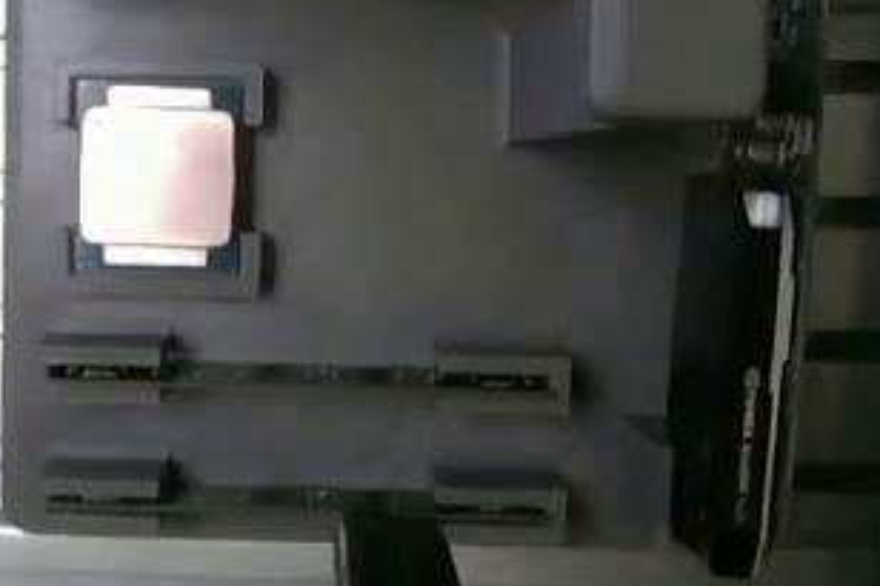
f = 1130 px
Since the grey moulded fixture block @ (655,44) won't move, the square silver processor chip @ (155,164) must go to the right in the image to meet it.
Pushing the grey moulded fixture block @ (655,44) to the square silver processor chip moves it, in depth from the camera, farther
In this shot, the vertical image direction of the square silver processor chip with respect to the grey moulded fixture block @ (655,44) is down.
